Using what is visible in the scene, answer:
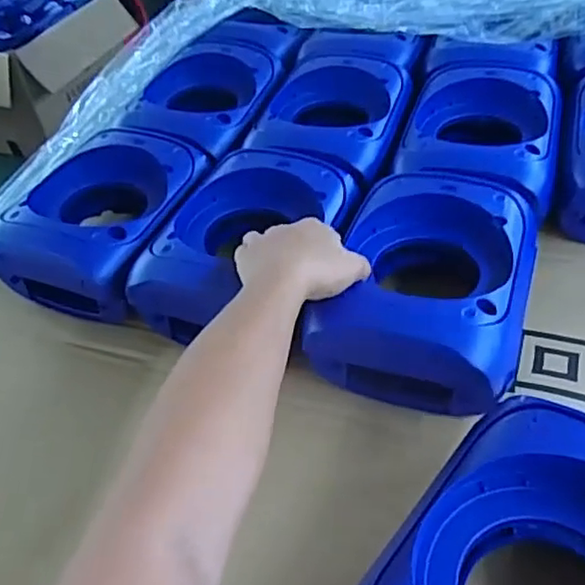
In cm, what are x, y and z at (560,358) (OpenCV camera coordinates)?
(23.9, 5.9, 56.0)

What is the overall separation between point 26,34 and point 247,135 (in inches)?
71.44

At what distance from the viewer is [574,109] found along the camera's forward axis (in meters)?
0.707

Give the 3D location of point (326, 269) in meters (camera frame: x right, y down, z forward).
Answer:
(0.026, -0.017, 0.468)

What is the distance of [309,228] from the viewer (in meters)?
0.506

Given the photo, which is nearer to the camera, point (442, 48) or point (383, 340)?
point (383, 340)

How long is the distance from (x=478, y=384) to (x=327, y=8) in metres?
0.593

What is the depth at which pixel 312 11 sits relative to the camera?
0.850m

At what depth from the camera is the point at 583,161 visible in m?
0.630

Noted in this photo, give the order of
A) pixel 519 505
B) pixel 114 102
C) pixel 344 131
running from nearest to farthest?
pixel 519 505
pixel 344 131
pixel 114 102

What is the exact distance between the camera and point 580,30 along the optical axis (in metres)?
0.778

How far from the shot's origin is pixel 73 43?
7.557 feet

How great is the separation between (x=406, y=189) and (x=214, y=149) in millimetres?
242

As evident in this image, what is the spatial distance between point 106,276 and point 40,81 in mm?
1963

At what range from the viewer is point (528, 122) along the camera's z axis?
2.295 ft

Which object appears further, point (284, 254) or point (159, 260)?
point (159, 260)

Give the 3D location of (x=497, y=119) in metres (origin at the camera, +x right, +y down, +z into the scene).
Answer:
(0.237, -0.200, 0.723)

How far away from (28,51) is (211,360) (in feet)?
7.281

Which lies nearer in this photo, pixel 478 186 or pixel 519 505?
pixel 519 505

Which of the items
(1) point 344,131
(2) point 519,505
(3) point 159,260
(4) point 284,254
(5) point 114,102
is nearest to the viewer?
(2) point 519,505

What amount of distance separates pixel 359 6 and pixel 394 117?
0.211 m

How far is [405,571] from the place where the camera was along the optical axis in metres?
0.344

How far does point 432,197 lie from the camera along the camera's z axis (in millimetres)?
587
